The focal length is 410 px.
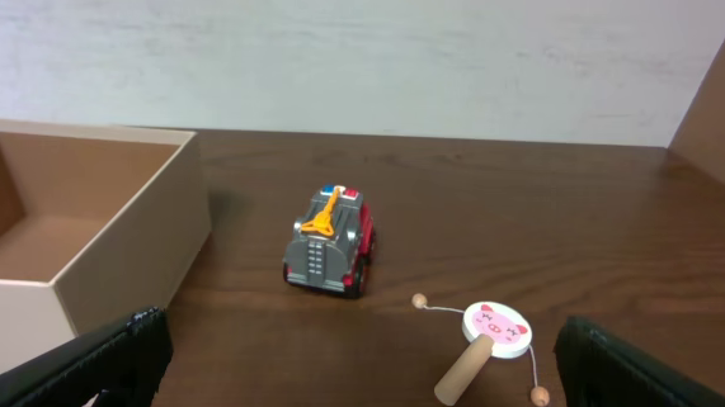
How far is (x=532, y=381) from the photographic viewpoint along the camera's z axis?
279 mm

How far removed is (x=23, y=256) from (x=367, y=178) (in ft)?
1.133

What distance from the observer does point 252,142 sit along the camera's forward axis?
0.574m

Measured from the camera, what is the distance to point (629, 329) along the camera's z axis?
1.066ft

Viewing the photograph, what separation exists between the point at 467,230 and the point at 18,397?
399mm

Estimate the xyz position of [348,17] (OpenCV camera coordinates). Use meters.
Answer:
(-0.018, -0.246, 0.534)

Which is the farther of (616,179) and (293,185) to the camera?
(616,179)

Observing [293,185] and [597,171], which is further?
[597,171]

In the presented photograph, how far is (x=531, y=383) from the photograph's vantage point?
10.90 inches

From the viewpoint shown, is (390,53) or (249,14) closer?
(249,14)

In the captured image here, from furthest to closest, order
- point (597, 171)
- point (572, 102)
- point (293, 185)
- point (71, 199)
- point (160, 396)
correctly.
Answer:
point (572, 102)
point (597, 171)
point (293, 185)
point (71, 199)
point (160, 396)

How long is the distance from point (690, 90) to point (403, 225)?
0.520m

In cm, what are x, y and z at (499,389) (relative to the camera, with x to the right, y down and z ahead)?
(9.0, 12.2, 27.2)

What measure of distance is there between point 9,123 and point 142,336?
0.385 metres

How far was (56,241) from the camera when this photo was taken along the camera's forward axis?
0.369 metres

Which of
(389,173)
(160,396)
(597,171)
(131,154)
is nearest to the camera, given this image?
(160,396)

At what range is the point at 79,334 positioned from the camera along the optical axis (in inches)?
8.29

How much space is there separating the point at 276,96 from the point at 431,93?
8.83 inches

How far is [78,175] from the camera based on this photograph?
37.4 centimetres

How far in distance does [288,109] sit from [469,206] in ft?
0.985

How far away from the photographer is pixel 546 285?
1.182ft

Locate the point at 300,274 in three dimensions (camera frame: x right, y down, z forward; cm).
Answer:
(-4.7, 5.4, 31.4)

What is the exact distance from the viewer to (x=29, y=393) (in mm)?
61
